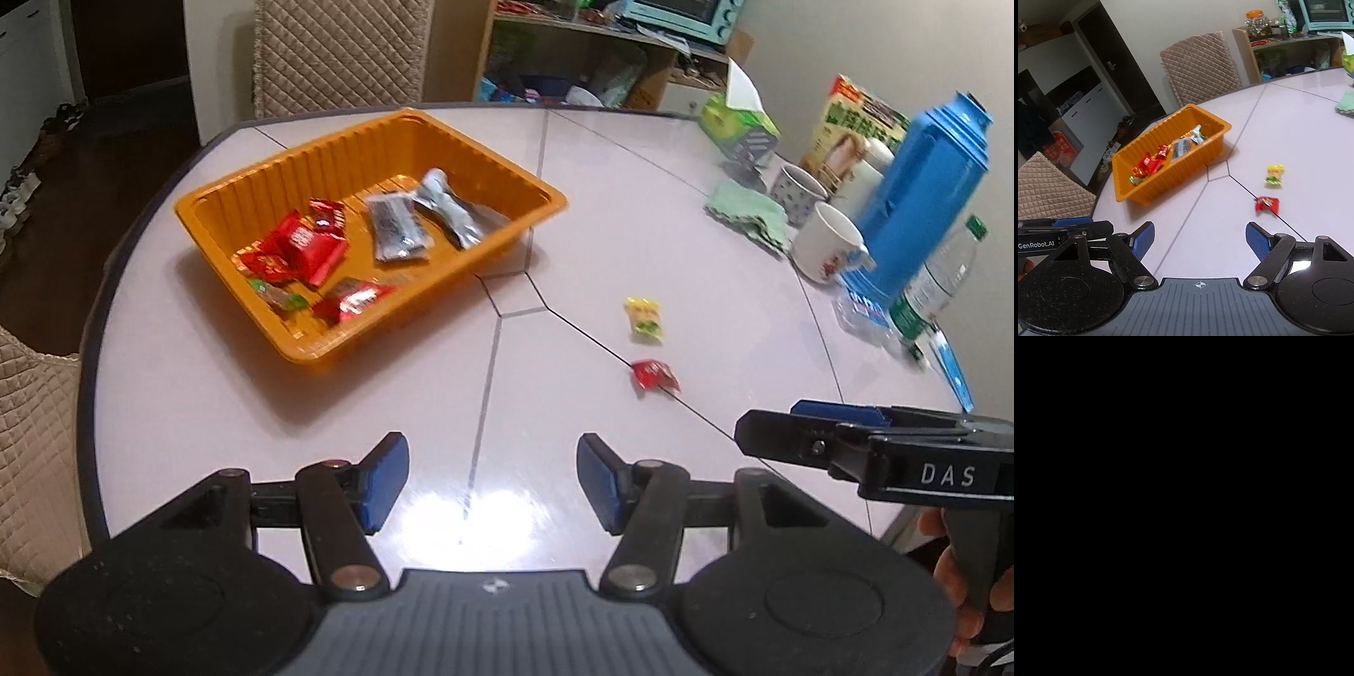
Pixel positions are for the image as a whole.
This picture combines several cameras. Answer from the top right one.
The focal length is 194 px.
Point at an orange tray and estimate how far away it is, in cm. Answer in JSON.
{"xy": [1190, 165], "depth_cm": 39.5}
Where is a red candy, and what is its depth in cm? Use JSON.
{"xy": [1267, 204], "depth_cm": 28.3}
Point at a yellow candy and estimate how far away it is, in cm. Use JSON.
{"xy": [1274, 175], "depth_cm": 31.7}
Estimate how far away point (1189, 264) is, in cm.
28.4
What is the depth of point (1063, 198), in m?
0.830
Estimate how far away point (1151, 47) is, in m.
1.135
